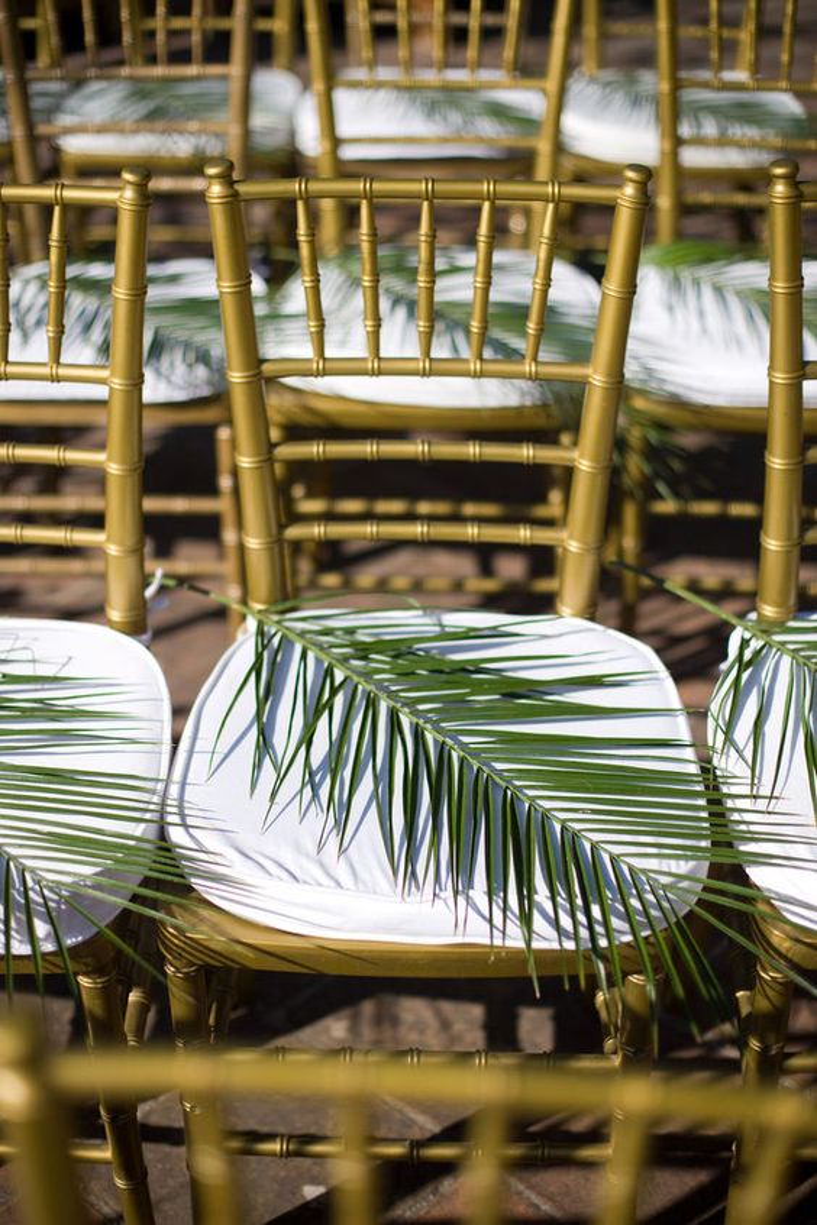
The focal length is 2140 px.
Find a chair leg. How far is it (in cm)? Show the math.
Position in the image: (759, 1063)
Opposite edges: (733, 1219), (777, 970)
Size in pixels = √((777 − 733)² + (1219 − 970)²) = 253 px
Real size ≈ 18.5 cm
Distance from the camera = focal length × real size ÷ size in pixels = 2140 × 18.5 ÷ 253 = 156.5 cm
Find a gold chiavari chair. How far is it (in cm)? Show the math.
Position in the image: (226, 713)
Opposite edges: (277, 1147), (443, 184)
Size in pixels = √((443 − 277)² + (1147 − 184)²) = 977 px
Real size ≈ 73.1 cm
Distance from the camera = focal length × real size ÷ size in pixels = 2140 × 73.1 ÷ 977 = 160.1 cm
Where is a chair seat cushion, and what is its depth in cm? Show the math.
Position in the image: (364, 875)
Opposite edges: (168, 836), (690, 749)
Size in pixels = √((690 − 168)² + (836 − 749)²) = 529 px
Real size ≈ 38.1 cm
Distance from the camera = focal length × real size ÷ size in pixels = 2140 × 38.1 ÷ 529 = 154.1 cm
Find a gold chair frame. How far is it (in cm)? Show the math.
Position in the image: (275, 537)
Opposite edges: (297, 1146), (449, 183)
Size in pixels = √((449 − 297)² + (1146 − 183)²) = 975 px
Real size ≈ 75.7 cm
Distance from the camera = focal length × real size ÷ size in pixels = 2140 × 75.7 ÷ 975 = 166.2 cm
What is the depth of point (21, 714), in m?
1.616
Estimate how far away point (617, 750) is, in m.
1.600
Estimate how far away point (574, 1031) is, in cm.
192.2
